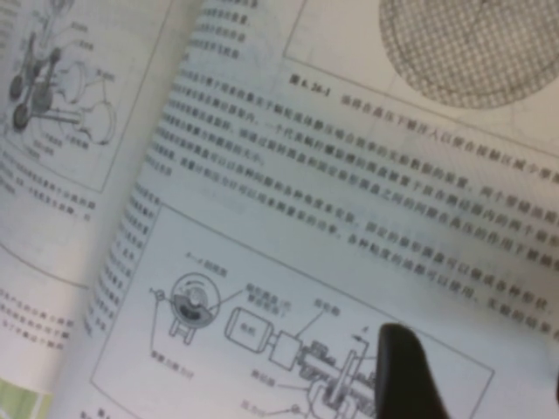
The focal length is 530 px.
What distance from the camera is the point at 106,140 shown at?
0.658ft

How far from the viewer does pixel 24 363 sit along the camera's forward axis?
0.702 feet

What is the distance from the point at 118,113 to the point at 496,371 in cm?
15.4

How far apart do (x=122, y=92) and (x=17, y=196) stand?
0.067 m

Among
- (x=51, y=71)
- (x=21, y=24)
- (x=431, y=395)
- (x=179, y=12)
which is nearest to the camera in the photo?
(x=431, y=395)

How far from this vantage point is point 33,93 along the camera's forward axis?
0.738ft

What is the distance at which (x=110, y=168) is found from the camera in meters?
0.200

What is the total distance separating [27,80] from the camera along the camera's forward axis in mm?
231

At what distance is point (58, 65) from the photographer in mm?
214

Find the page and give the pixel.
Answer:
(349, 219)

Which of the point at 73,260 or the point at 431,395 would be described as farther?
the point at 73,260

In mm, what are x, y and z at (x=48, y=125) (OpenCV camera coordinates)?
(-92, -39, 215)

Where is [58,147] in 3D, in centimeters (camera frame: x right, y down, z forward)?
(-8.6, -2.9, 21.0)

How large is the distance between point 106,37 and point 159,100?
3.6 cm

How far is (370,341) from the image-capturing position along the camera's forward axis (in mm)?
122

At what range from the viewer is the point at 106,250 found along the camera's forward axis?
0.202 m

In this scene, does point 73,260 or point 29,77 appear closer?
point 73,260

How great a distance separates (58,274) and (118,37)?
94 mm
